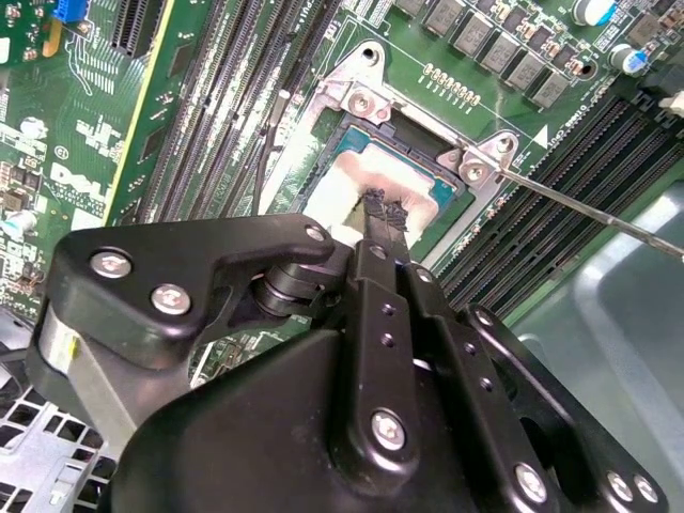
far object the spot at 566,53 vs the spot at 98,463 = the spot at 98,463
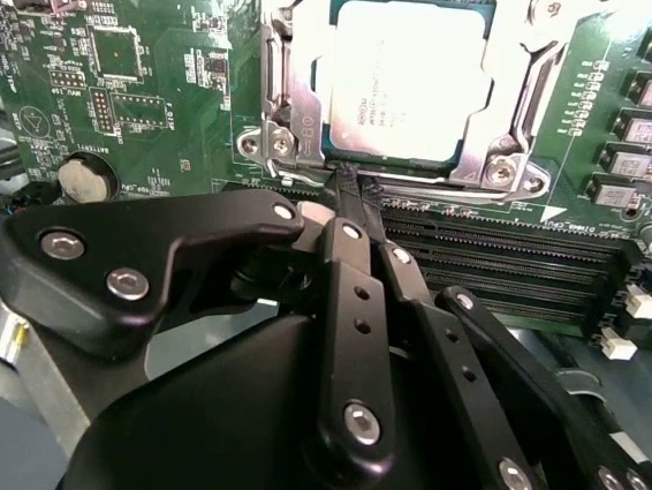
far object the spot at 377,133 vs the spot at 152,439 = the spot at 377,133
